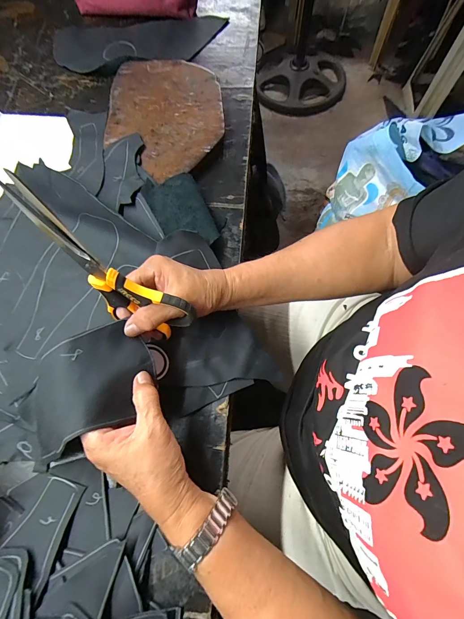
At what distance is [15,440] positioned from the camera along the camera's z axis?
326 millimetres

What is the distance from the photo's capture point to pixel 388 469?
0.20 metres

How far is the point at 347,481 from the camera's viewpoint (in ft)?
0.76

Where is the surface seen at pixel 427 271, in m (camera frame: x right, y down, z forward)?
(0.135, -0.026, 0.220)

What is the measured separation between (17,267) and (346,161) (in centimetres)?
51.8

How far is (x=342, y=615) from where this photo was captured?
254 mm

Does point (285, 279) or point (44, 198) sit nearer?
point (285, 279)

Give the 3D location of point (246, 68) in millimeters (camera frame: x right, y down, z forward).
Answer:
(25, -415, 549)

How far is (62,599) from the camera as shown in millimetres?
259

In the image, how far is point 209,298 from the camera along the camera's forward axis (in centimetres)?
32.4

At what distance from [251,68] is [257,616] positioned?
71.7 centimetres

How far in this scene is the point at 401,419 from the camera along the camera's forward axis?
8.04 inches

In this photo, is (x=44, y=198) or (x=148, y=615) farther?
(x=44, y=198)

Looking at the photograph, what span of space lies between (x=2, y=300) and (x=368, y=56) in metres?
2.05

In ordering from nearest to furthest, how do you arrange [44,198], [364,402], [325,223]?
[364,402] → [44,198] → [325,223]

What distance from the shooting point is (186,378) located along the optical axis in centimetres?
34.6

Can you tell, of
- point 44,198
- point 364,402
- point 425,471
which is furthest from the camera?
point 44,198

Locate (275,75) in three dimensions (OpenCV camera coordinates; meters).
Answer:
(0.207, -1.117, 1.525)

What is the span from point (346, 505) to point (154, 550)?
186 mm

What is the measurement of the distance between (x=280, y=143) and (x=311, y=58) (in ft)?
1.76

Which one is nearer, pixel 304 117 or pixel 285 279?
pixel 285 279

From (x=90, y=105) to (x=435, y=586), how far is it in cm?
68.8

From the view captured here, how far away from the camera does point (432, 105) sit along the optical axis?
134.2cm
